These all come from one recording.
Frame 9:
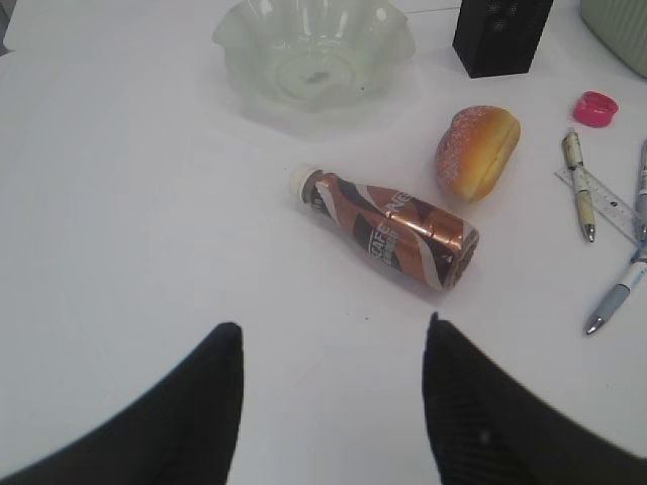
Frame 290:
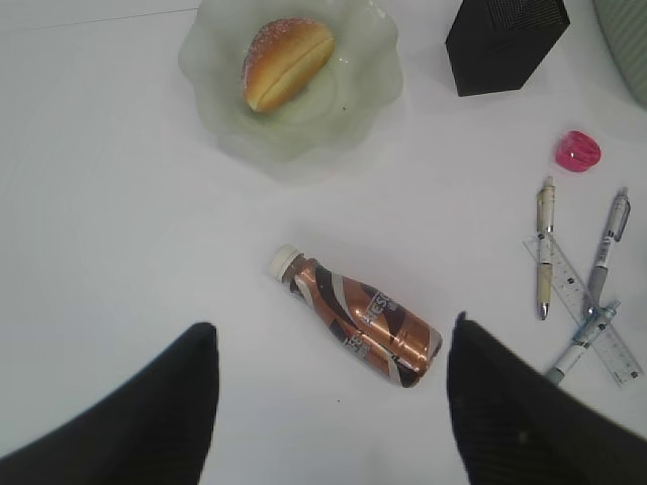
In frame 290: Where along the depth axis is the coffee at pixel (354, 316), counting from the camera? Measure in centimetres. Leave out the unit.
42.2
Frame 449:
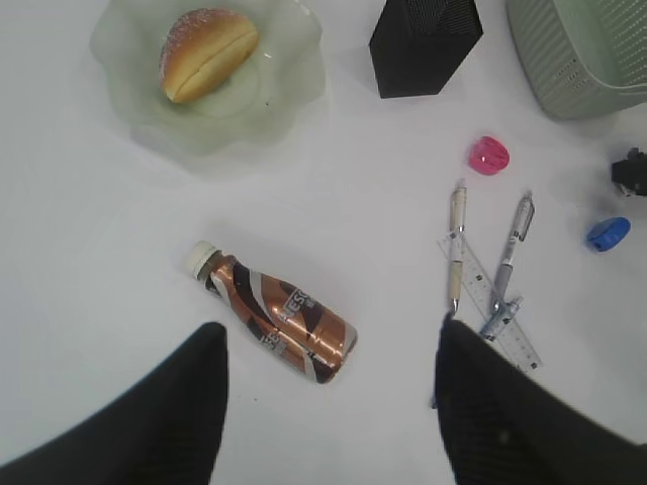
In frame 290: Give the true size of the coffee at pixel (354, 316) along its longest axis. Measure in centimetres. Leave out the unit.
16.3
